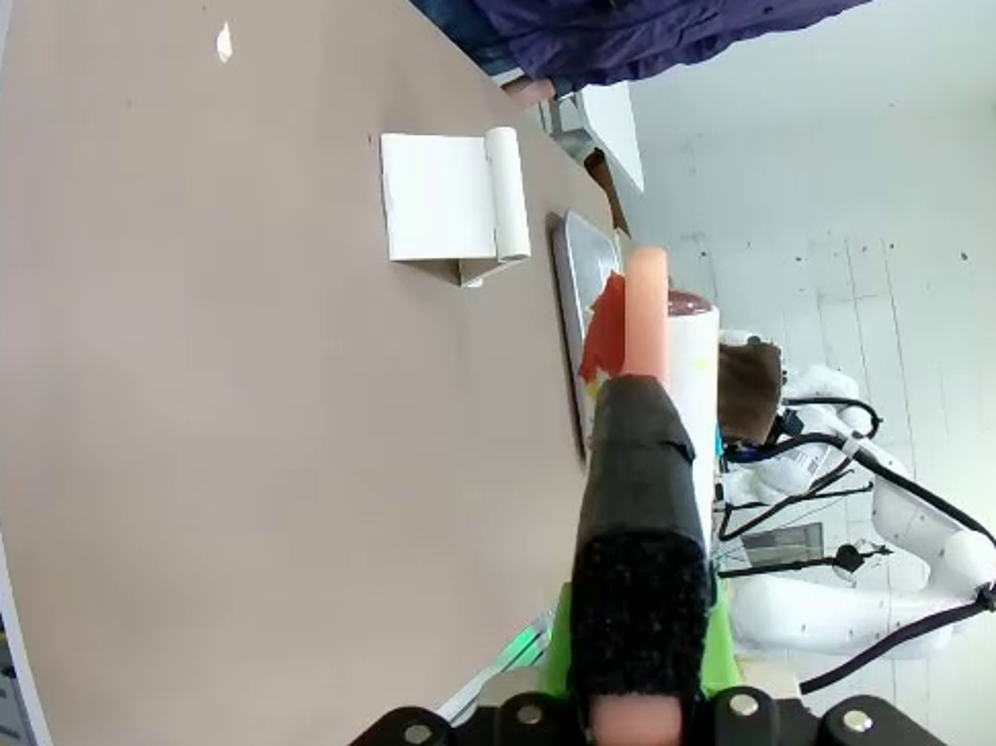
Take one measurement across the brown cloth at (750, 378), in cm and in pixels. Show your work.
Physical span ≈ 15.6 cm
Edges: (750, 343), (750, 441)
Span in pixels = 441 − 343 = 98 px
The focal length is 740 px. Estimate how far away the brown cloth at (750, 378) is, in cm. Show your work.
Depth = focal length × physical span / span in pixels = 740 × 15.6 / 98 = 117.8 cm
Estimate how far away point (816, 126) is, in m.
3.879
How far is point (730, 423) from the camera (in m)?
1.116
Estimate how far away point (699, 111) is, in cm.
392.8
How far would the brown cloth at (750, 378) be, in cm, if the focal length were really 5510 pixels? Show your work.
Depth = focal length × physical span / span in pixels = 5510 × 15.6 / 98 = 877.1 cm
